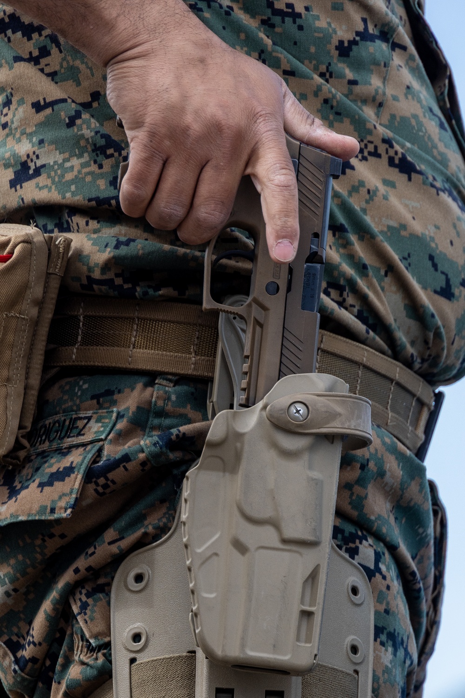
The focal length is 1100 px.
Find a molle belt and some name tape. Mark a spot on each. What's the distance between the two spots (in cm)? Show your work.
Molle belt: at (196, 354), depth ≈ 79.7 cm
Name tape: at (72, 429), depth ≈ 78.7 cm
Difference across the image ≈ 10.4 cm
Depth difference = 79.7 - 78.7 = 1.0 cm
Total distance = √(difference across the image² + depth difference²) = √(10.4² + 1.0²) = 10.4 cm
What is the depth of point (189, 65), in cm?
73.3
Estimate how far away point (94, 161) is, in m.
0.814
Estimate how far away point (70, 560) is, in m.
0.768
